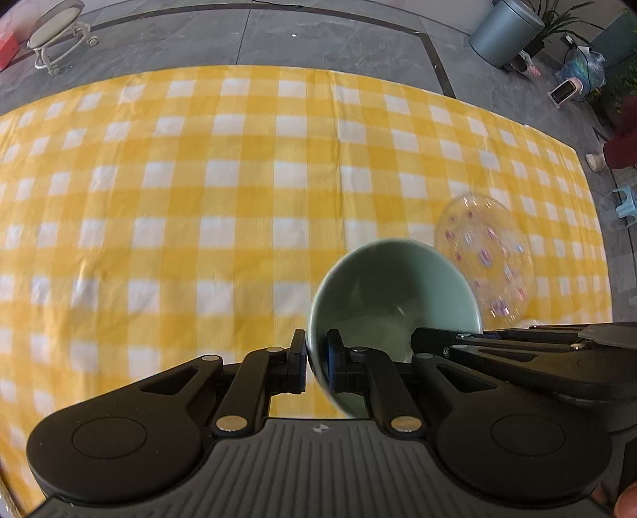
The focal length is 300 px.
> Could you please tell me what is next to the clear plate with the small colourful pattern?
A pale green bowl.
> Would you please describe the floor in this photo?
The floor is covered in grey tiles with some darker strips.
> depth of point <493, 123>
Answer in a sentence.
The depth of point <493, 123> is 34.5 centimeters.
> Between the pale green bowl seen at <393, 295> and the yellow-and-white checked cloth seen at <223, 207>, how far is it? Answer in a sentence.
The distance from the yellow-and-white checked cloth seen at <223, 207> to the pale green bowl seen at <393, 295> is 16.2 centimeters.
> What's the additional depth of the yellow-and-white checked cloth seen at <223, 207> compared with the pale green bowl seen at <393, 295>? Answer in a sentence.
From the camera, the yellow-and-white checked cloth seen at <223, 207> is more distant than the pale green bowl seen at <393, 295> by 6.8 centimeters.
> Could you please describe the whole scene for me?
A black gripper reaches over a table covered with a yellow-and-white checked cloth, with its jaws at a pale green bowl. A clear patterned plate lies beside the bowl. Beyond the table is a grey tiled floor with a white-framed stool, a grey bin and a plant near the edges.
